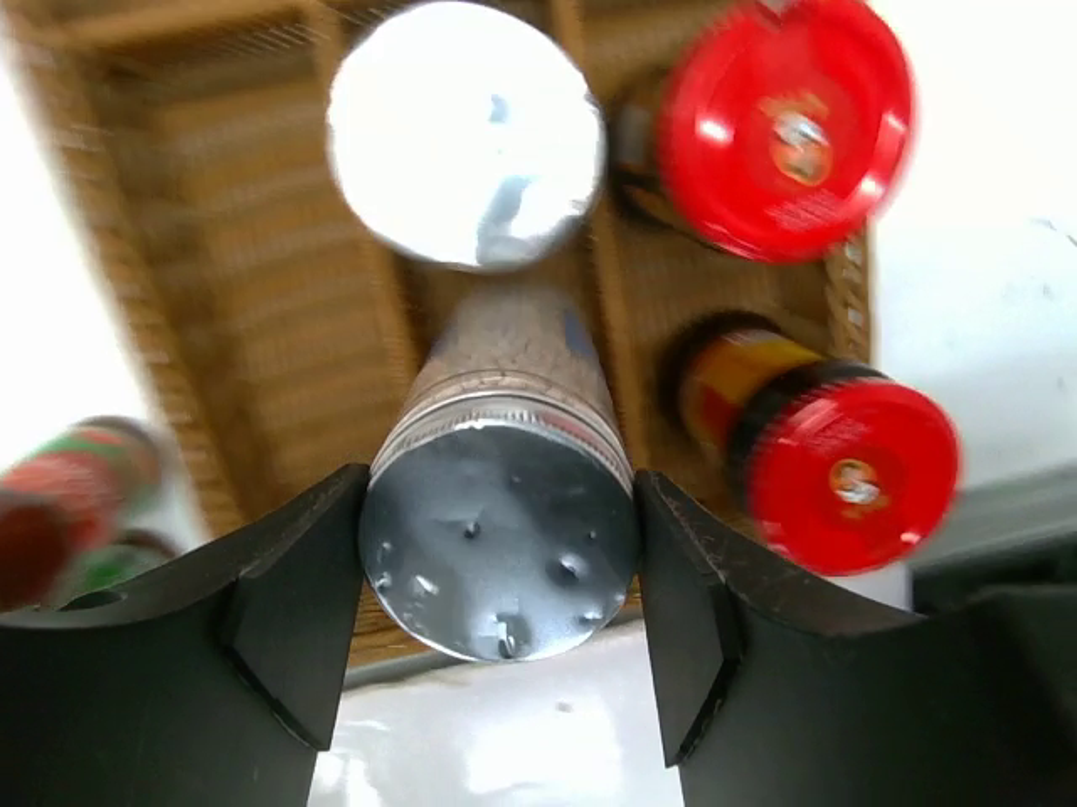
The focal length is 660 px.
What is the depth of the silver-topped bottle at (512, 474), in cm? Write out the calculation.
Actual size ≈ 5.2 cm
Edges: (368, 490), (626, 462)
Size in the image = √((626 − 368)² + (490 − 462)²) = 260 px
Distance = focal length × actual size / size in the image = 660 × 5.2 / 260 = 13.2 cm
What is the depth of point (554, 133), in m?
0.149
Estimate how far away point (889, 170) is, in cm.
17.3
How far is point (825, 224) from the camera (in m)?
0.176
